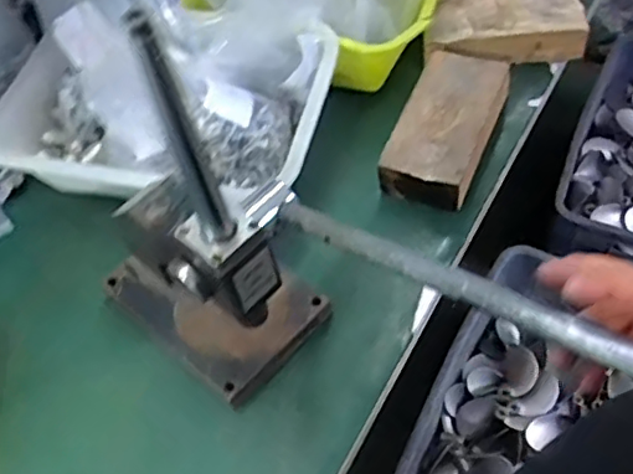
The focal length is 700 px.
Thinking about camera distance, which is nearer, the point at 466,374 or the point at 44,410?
the point at 44,410

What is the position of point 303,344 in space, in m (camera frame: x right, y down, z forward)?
(-0.012, 0.099, 0.640)

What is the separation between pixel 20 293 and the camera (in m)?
0.711

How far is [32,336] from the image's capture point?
67.8cm

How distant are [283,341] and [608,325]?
1.042 feet

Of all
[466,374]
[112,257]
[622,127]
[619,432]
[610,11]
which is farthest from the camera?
[610,11]

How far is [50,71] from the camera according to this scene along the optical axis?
0.768m

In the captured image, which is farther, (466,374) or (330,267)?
(466,374)

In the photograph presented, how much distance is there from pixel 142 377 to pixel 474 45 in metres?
0.496

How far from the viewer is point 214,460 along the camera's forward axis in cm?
59.1

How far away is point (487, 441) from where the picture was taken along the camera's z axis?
1099mm

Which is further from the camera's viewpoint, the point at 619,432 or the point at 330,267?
the point at 330,267

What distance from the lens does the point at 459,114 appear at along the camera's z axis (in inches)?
28.13

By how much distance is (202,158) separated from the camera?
435mm

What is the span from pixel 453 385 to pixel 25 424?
0.710m

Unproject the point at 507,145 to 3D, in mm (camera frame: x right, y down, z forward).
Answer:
(203, -97, 745)

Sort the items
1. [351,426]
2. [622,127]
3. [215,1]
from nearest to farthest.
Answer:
[351,426]
[215,1]
[622,127]

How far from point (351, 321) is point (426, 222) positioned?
0.137 m

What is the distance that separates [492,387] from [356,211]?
0.552m

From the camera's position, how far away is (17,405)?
2.088ft

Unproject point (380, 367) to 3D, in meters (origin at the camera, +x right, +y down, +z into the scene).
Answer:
(0.059, 0.120, 0.634)

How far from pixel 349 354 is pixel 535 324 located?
0.280 metres

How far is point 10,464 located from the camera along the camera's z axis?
0.603m
